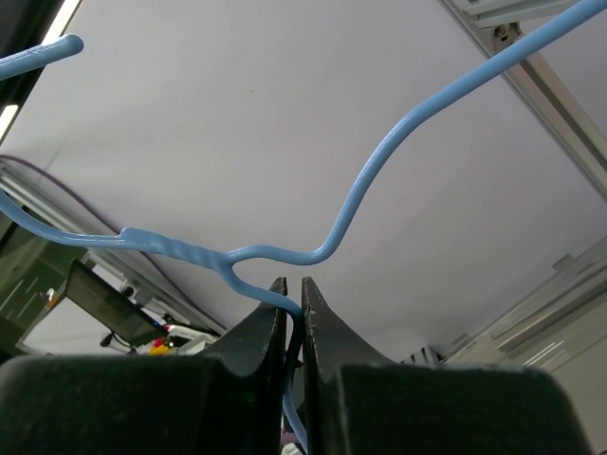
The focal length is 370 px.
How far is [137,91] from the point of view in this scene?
624 mm

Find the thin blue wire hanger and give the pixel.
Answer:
(379, 161)

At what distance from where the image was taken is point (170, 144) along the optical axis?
66.4cm

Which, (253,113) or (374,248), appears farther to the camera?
(374,248)

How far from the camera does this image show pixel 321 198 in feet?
2.259

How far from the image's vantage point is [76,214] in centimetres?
73.8

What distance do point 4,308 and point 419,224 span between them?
456.0 cm

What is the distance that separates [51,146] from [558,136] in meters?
0.832

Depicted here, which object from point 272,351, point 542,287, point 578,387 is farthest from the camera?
point 542,287

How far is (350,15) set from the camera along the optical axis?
1.807ft

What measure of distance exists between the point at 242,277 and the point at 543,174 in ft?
1.957

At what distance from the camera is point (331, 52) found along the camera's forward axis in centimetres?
57.6

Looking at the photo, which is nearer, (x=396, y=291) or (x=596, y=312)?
(x=596, y=312)

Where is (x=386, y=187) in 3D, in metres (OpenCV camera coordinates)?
(0.149, -0.078, 0.669)

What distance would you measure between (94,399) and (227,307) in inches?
32.13

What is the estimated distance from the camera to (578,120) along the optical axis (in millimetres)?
477

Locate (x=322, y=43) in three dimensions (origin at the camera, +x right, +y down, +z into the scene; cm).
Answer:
(3.0, -29.0, 57.1)

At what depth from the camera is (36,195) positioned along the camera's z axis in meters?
0.708
